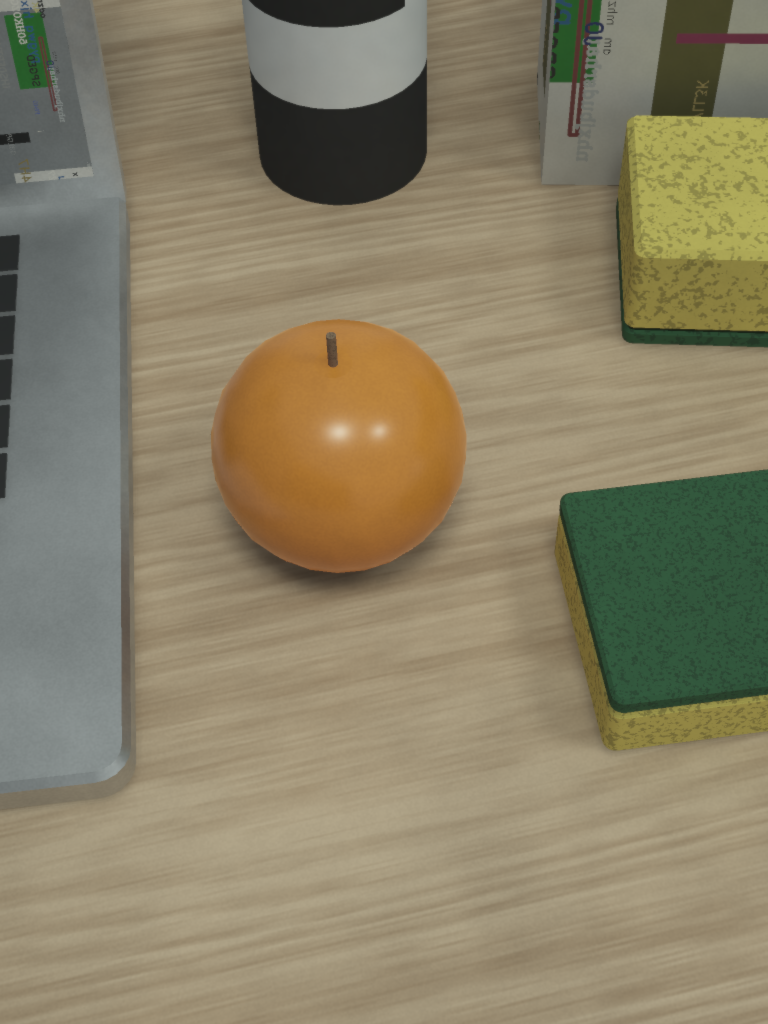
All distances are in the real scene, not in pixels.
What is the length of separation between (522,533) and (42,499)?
0.447ft

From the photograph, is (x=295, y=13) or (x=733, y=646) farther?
(x=295, y=13)

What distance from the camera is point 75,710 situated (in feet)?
1.22

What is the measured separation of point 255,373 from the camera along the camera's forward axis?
1.242 feet

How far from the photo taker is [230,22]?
22.69 inches

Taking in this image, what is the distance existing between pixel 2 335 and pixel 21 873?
175 mm

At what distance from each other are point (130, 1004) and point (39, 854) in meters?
0.05

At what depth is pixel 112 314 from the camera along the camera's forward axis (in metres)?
0.46

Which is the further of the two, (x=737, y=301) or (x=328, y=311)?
(x=328, y=311)

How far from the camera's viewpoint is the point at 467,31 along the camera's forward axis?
1.867ft

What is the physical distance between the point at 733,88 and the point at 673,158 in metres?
0.04

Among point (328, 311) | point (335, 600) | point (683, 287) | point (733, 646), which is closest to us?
point (733, 646)

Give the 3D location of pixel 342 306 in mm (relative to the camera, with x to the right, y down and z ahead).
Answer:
(-13, -67, 477)

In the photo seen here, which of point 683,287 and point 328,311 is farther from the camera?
point 328,311

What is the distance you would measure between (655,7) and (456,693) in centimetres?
22.5

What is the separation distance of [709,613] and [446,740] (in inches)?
2.92

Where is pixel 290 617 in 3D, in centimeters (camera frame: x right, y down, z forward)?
(-2.6, 2.9, 40.2)

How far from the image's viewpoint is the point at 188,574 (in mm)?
412

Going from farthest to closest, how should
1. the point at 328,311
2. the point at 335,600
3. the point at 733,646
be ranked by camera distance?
the point at 328,311 > the point at 335,600 > the point at 733,646

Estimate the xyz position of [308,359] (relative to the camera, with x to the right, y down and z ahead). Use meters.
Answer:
(-0.019, -0.039, 0.374)

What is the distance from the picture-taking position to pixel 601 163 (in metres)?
0.50

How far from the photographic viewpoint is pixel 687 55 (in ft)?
1.53

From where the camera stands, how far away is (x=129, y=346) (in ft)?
1.51
